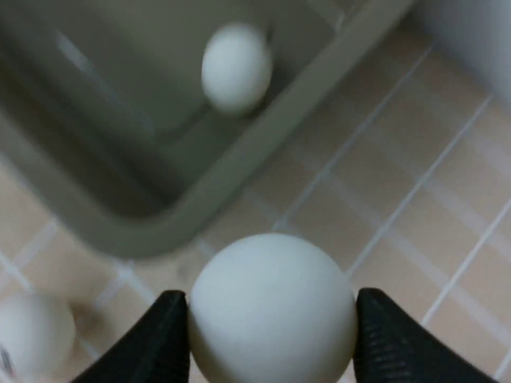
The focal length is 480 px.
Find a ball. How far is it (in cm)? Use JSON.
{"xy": [272, 318], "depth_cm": 8.8}
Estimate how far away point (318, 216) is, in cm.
27.9
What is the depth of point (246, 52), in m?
0.254
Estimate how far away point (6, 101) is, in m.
0.200
